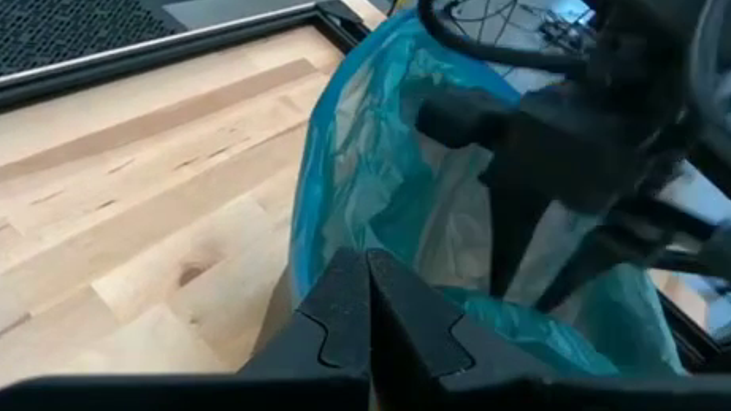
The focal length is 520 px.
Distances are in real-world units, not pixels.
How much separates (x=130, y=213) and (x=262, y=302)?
0.143m

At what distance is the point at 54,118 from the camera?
461 millimetres

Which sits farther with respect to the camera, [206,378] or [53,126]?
[53,126]

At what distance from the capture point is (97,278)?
39.7 centimetres

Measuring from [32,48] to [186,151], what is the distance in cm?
44.2

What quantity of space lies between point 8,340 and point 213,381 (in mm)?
396

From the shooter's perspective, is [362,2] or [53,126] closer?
[53,126]

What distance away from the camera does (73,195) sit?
426 mm

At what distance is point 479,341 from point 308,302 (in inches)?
1.01

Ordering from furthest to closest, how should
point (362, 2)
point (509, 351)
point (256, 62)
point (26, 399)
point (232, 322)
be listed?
point (362, 2), point (256, 62), point (232, 322), point (509, 351), point (26, 399)

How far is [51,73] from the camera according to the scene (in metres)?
0.467

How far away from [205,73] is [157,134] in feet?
0.415

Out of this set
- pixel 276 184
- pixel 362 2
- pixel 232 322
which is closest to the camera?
pixel 232 322

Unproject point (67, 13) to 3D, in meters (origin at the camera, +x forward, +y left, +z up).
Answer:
(0.824, 0.512, 0.330)

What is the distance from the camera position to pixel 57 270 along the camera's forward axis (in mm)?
384

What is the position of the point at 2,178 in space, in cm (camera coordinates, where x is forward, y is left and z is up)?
(40.2, 30.4, 2.2)

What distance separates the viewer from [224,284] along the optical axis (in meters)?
0.450

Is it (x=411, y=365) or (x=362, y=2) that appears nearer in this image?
(x=411, y=365)

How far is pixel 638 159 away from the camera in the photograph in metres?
0.198

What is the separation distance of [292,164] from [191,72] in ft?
0.548

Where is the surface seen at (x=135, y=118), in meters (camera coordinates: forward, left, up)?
(0.510, 0.239, 0.090)

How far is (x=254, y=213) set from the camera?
51.4 cm

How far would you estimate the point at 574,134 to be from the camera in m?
0.204
